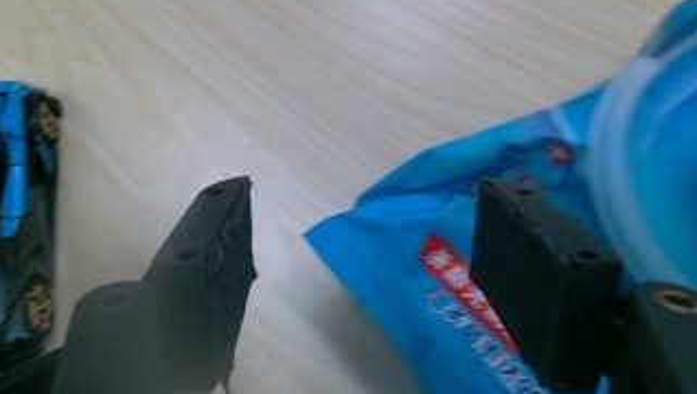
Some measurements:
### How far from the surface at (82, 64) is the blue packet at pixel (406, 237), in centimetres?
20.2 centimetres.

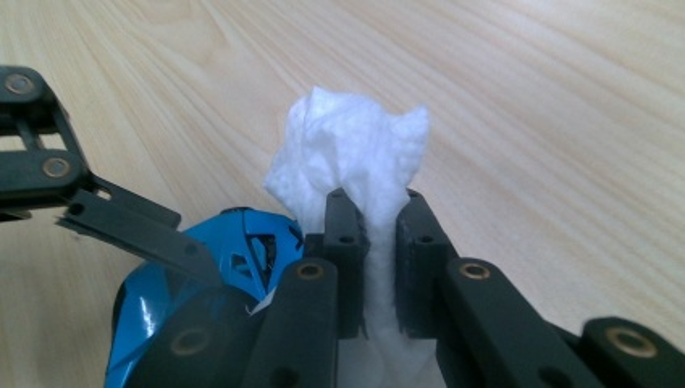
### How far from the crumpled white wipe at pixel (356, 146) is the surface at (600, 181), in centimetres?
9.5 centimetres.

